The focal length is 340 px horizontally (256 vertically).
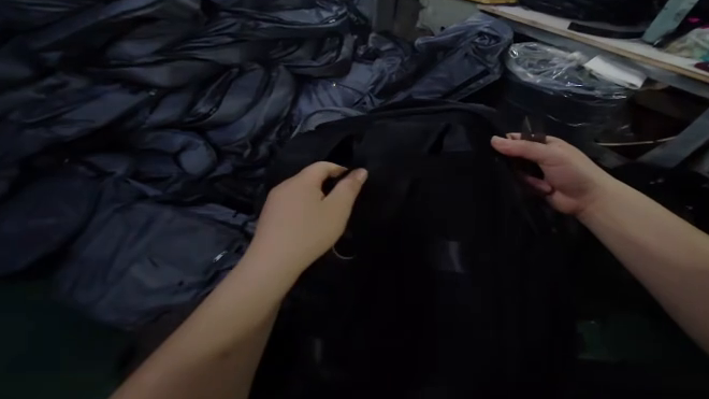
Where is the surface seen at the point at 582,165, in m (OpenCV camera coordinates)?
(0.192, -0.035, 0.258)

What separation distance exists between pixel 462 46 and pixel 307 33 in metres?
0.573

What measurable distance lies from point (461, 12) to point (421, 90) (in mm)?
469

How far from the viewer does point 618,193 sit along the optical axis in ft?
0.831

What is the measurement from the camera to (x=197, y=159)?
3.559 feet

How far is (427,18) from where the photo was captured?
115.6 centimetres

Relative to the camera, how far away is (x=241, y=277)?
263 millimetres

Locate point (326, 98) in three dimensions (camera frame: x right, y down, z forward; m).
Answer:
(-0.106, -0.488, 1.206)

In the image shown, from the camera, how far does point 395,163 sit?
32.6cm

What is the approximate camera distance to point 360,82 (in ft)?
3.940

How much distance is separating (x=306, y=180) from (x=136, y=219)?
0.902 meters

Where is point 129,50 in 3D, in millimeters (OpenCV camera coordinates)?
(-664, -589, 1034)

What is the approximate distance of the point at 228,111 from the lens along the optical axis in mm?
1069

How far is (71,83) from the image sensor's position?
1.118 meters

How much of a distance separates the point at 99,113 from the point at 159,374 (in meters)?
1.196

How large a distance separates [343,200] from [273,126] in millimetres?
909

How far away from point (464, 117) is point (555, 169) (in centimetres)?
10.4

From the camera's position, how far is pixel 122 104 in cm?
111.6
